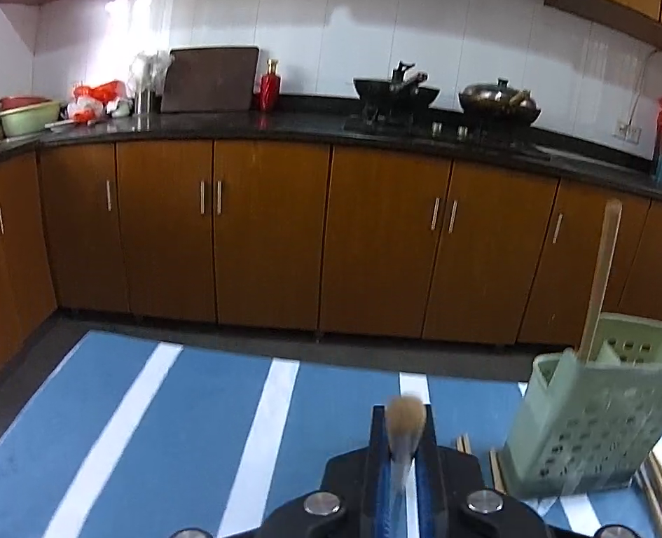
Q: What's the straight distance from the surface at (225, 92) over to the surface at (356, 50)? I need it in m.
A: 0.58
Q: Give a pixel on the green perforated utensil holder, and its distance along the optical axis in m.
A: (597, 418), 0.24 metres
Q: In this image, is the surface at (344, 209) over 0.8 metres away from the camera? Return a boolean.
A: True
